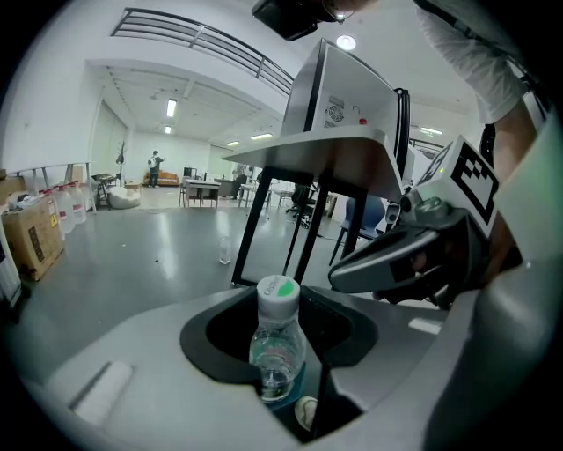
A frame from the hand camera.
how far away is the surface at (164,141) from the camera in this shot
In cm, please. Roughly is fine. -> 441cm
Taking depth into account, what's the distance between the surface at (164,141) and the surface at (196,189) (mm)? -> 5115mm
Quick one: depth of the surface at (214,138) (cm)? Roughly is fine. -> 528cm
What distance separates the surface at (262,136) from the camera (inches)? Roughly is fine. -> 173in
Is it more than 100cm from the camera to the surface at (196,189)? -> Yes
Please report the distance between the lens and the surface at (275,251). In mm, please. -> 1511mm
